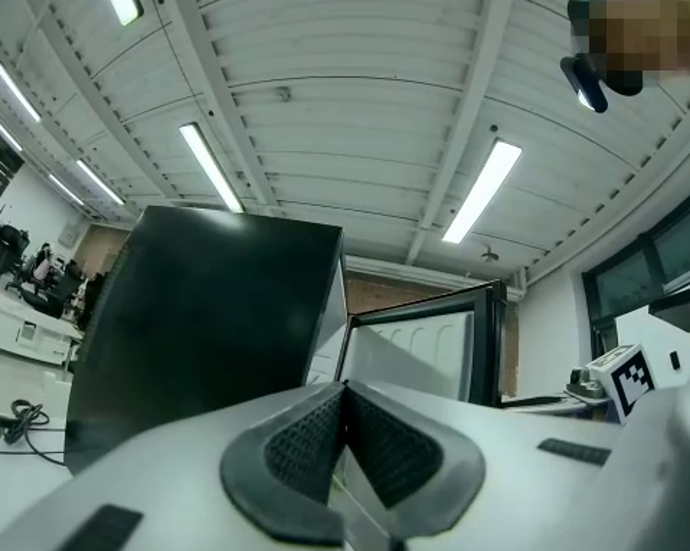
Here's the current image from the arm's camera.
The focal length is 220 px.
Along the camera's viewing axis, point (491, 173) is 1.32 m out.
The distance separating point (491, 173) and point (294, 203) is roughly 2.25 m.
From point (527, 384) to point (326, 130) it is 4.03 m.
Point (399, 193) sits 2.20 m from the camera.
